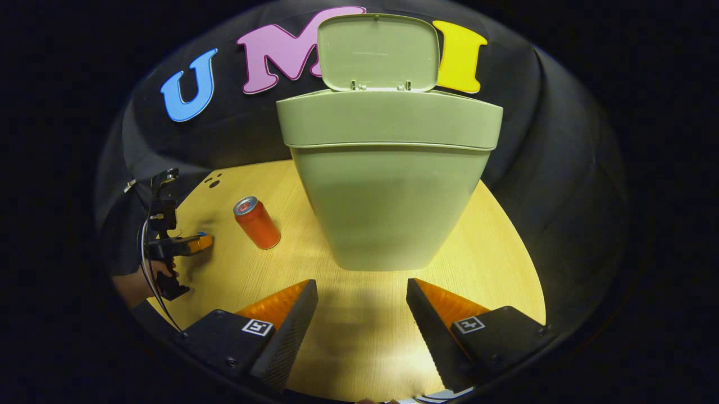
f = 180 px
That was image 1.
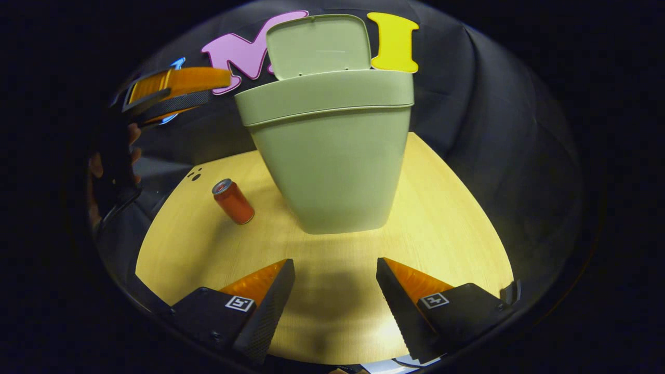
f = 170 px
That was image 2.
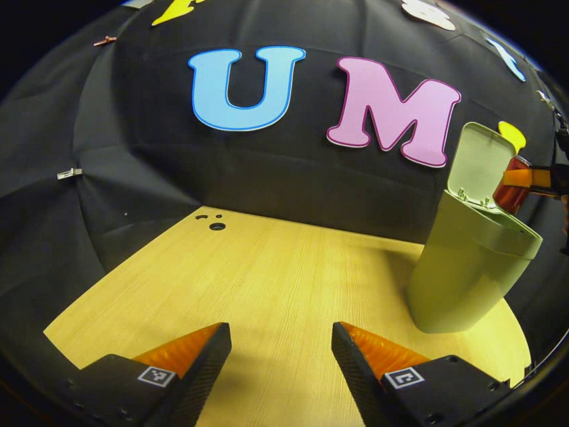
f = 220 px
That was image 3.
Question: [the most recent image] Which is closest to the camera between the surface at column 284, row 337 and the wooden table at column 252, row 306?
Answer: It's the surface at column 284, row 337.

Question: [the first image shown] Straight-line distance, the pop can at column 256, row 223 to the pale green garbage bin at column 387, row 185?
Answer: ~259 millimeters

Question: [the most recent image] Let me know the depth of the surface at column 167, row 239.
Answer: About 561 millimeters from the camera.

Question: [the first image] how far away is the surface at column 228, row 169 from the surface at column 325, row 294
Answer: ~752 millimeters

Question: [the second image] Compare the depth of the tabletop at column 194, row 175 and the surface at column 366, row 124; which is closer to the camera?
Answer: The surface at column 366, row 124, I think.

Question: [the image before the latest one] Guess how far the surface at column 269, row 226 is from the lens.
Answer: Around 340 millimeters.

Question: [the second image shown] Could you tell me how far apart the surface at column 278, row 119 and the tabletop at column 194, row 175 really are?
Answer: Around 784 millimeters.

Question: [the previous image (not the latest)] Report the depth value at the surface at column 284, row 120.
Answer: 142 millimeters or so.

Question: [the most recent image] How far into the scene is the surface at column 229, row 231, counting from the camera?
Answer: 649 millimeters, roughly.

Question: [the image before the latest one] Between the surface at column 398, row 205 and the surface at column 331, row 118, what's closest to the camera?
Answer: It looks like the surface at column 331, row 118 is nearer.

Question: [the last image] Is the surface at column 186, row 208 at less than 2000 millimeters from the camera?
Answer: Yes.

